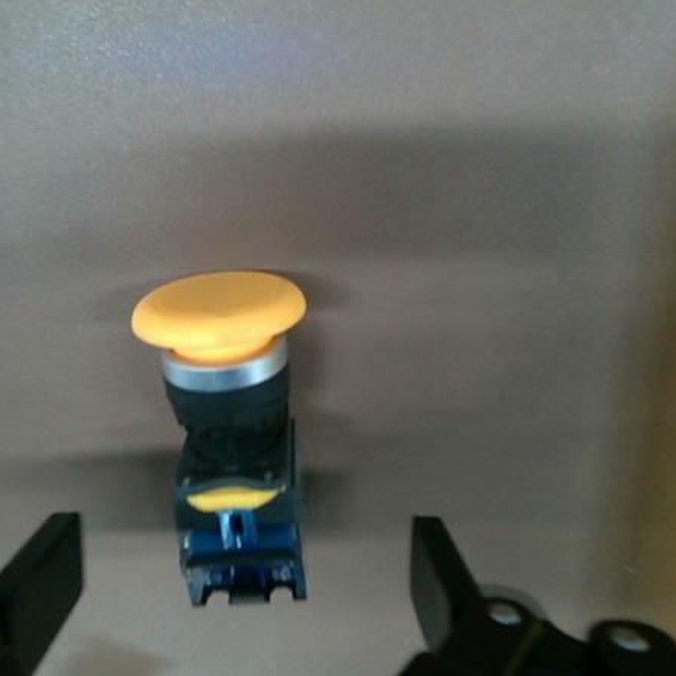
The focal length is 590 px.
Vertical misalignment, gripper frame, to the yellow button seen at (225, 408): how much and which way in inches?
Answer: 1.7 in up
